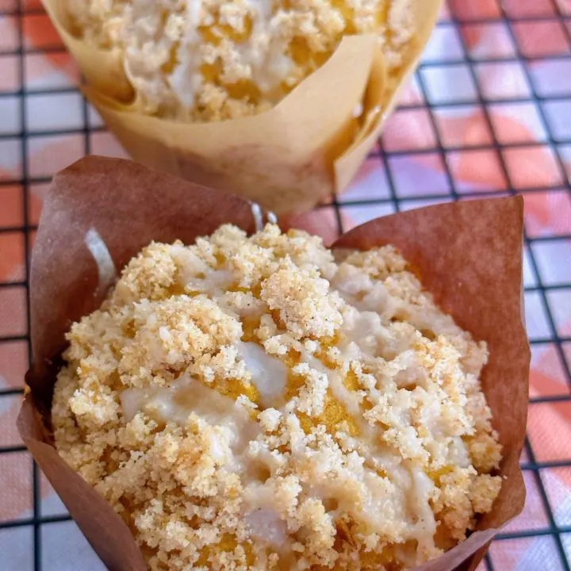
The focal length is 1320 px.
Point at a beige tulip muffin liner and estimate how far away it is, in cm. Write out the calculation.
Pixel: (189, 212)
Opposite edges: (30, 292), (522, 327)
Apparent size = sqrt((522 - 30)^2 + (327 - 292)^2) = 493 px
True size ≈ 8.3 cm
Depth = focal length * true size / apparent size = 1320 * 8.3 / 493 = 22.2 cm
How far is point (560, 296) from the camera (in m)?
0.262
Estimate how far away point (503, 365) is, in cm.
21.7
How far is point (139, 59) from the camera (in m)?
0.244
